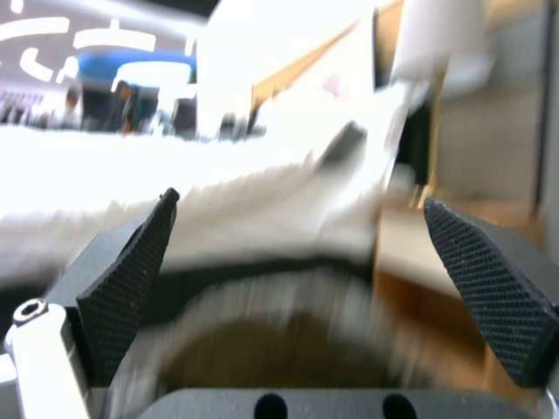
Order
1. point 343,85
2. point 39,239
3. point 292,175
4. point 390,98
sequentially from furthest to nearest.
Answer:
point 343,85 → point 390,98 → point 292,175 → point 39,239

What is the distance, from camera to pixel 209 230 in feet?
2.33

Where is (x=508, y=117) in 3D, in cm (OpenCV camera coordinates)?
(74.1, -22.3, 90.7)

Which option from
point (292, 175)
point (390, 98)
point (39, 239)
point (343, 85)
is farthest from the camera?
point (343, 85)

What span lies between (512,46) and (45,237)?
1.32m

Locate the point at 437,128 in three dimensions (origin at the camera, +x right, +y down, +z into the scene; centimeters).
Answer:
(53.4, -20.6, 95.3)

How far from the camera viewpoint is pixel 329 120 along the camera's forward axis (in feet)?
3.10

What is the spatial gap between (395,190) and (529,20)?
1.761ft

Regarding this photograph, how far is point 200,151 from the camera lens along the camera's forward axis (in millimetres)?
730

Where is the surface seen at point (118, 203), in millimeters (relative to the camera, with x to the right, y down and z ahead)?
(-343, -9, 603)

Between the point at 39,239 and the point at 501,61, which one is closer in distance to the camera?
the point at 39,239

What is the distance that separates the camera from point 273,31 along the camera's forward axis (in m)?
2.11

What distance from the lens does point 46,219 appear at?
55.9 centimetres

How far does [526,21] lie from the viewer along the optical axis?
86.1 centimetres

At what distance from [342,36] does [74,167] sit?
51.41 inches

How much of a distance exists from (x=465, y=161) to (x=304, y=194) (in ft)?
2.06

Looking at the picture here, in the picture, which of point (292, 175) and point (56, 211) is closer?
point (56, 211)

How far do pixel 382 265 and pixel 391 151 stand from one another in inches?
13.32

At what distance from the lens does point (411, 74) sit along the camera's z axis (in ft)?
3.19

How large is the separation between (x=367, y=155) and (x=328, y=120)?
23.4 centimetres

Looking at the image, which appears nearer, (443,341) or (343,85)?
(443,341)

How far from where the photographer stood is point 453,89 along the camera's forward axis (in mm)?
1052

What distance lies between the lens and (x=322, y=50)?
1609mm
